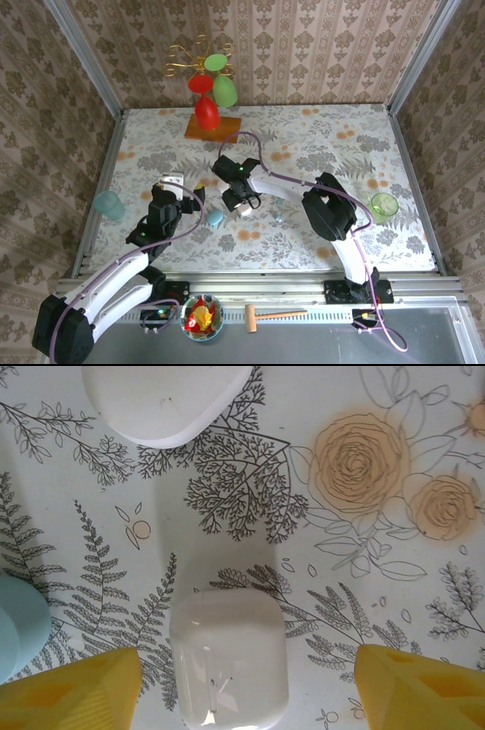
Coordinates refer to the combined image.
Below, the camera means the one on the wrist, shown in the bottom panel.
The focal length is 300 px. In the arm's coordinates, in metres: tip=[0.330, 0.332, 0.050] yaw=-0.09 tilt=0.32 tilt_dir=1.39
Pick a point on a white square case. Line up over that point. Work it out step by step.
White square case: at (229, 658)
Spot straight below the gripper: (247, 643)
Offset right in the picture ≈ -0.006 m
Offset up in the picture ≈ -0.005 m
Picture right, in the arm's axes = (cos(yaw), sin(yaw)) = (cos(-0.09), sin(-0.09)) = (0.996, -0.090)
Picture up, in the arm's axes = (-sin(yaw), cos(yaw)) = (0.090, 0.996)
Move = offset right × picture right + offset up × picture up = -0.006 × (0.996, -0.090) + (-0.005) × (0.090, 0.996) = (-0.006, -0.004) m
Target = tip + move = (0.330, 0.332) + (-0.006, -0.004) = (0.324, 0.328) m
Distance to move = √((-0.006)² + (-0.004)²) = 0.007 m
Lined up before moving (within 0.02 m)? 0.007 < 0.02, so yes
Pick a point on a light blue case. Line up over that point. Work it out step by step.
Light blue case: at (19, 624)
Spot straight below the gripper: (247, 643)
Offset right in the picture ≈ -0.079 m
Offset up in the picture ≈ 0.010 m
Picture right, in the arm's axes = (cos(yaw), sin(yaw)) = (cos(-0.09), sin(-0.09)) = (0.996, -0.090)
Picture up, in the arm's axes = (-sin(yaw), cos(yaw)) = (0.090, 0.996)
Move = offset right × picture right + offset up × picture up = -0.079 × (0.996, -0.090) + 0.010 × (0.090, 0.996) = (-0.078, 0.017) m
Target = tip + move = (0.330, 0.332) + (-0.078, 0.017) = (0.252, 0.349) m
Distance to move = √((-0.078)² + 0.017²) = 0.080 m
Lined up before moving (within 0.02 m)? 0.080 ≥ 0.02, so no
